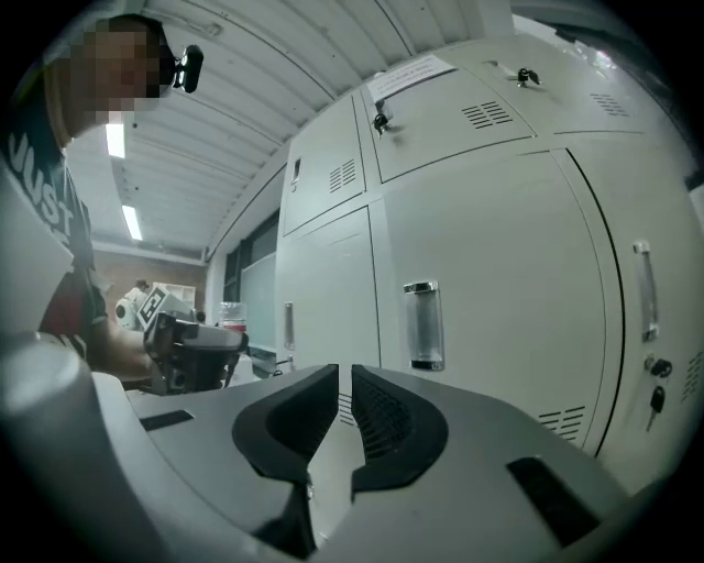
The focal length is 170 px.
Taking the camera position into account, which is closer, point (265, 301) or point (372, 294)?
point (372, 294)

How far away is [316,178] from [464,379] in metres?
0.487

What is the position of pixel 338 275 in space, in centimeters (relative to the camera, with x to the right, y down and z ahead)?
(-2.0, -1.5, 29.1)

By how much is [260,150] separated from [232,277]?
2.485m

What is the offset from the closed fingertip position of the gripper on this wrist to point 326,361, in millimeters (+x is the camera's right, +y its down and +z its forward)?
(-36, 88, 179)

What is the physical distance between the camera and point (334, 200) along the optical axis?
320mm

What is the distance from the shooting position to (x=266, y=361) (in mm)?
1934

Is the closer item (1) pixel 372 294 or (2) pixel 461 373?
(2) pixel 461 373

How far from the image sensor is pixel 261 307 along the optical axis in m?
2.089

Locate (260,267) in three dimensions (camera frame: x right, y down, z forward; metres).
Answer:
(-1.311, -0.237, 2.254)

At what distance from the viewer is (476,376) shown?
0.479 ft

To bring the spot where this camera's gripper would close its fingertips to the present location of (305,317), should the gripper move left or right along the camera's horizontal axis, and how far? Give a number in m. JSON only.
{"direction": "left", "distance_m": 0.085}

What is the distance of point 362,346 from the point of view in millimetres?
245

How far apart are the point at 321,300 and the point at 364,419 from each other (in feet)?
0.777

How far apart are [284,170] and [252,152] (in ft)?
1.600

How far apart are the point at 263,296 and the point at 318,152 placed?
2.075 metres

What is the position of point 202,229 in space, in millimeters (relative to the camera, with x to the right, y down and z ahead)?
(-2983, -1113, 2637)

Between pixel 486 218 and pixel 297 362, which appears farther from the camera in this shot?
pixel 297 362

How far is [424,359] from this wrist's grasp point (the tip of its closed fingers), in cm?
13.3

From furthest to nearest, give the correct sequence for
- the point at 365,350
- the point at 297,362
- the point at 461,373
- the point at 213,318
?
the point at 213,318 > the point at 297,362 > the point at 365,350 > the point at 461,373

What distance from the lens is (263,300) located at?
2.069m

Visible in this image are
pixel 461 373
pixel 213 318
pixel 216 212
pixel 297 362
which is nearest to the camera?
pixel 461 373

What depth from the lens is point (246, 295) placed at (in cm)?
244.3

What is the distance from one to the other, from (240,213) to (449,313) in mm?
2806

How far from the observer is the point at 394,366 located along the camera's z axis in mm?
210

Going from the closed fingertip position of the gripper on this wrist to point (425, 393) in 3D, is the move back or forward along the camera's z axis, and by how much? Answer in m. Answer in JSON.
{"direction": "back", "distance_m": 0.039}

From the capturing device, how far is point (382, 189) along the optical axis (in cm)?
25.4
